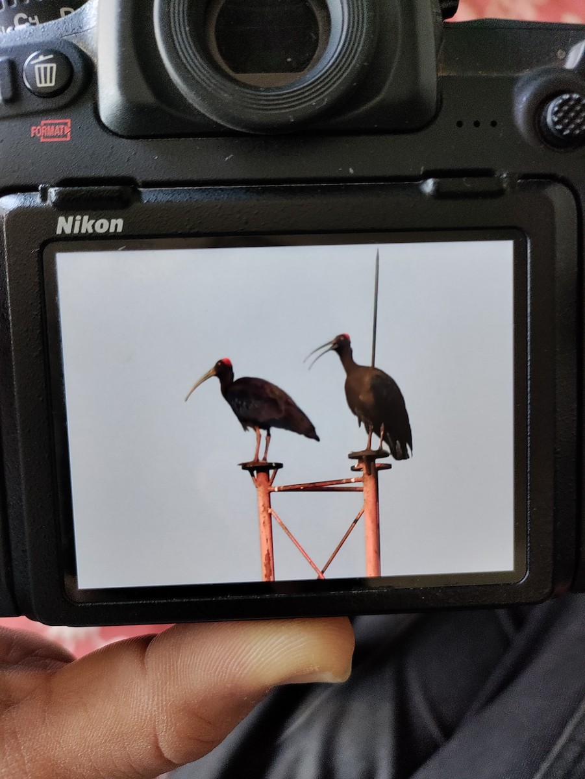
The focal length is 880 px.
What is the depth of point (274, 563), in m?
0.13
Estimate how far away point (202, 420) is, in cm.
12.4
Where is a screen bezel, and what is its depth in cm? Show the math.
Pixel: (300, 584)
Edge pixels: (54, 428), (526, 409)
Apparent span = sqrt((526 - 54)**2 + (428 - 409)**2) = 472 px
True span ~ 6.6 cm
Distance from the camera = focal length * true span / apparent span = 880 * 6.6 / 472 = 12.3 cm
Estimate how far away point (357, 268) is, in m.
0.12
